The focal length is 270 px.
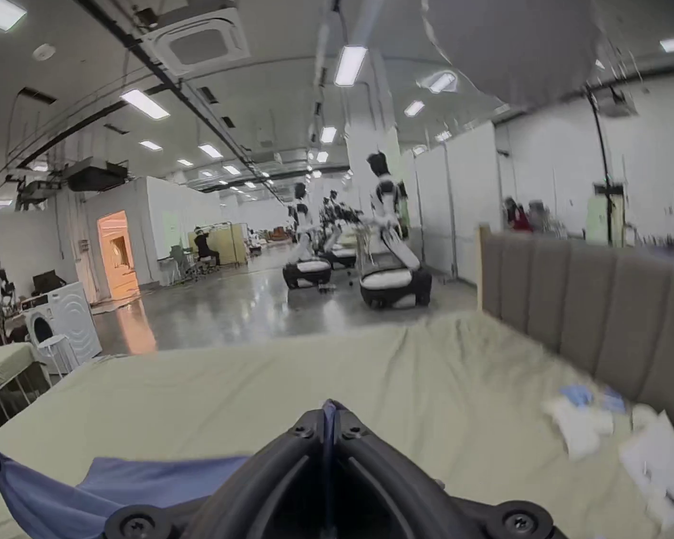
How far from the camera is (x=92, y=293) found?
17.986ft

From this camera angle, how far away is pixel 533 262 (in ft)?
2.34

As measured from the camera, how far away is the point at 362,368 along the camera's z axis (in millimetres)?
738

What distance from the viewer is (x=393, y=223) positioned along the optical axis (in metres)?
2.45

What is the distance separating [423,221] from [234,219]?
5.77m

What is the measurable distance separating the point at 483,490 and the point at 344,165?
8528 mm

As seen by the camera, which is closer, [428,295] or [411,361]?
[411,361]

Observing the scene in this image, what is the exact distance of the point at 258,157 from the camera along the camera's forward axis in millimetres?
8030

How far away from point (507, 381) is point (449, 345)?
0.26 meters

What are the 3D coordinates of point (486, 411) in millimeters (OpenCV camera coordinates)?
(325, 291, 469)

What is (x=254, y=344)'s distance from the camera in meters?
0.99

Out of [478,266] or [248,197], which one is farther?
[248,197]

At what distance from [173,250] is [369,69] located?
6598mm

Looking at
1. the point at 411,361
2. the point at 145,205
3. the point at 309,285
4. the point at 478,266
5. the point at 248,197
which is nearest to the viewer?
the point at 411,361

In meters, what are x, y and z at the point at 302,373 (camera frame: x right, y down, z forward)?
(-0.100, 0.300, 0.741)

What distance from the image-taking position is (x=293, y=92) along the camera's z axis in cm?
656.6

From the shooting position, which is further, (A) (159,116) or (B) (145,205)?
(B) (145,205)

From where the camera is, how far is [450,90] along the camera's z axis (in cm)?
676.2

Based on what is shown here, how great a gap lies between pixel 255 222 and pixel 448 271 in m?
6.00

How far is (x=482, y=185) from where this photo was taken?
2.48 metres

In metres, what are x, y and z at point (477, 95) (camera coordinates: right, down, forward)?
(4.464, -5.652, 6.875)

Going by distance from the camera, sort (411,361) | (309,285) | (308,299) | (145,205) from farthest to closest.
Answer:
(145,205) → (309,285) → (308,299) → (411,361)

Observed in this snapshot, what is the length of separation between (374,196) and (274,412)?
92.08 inches
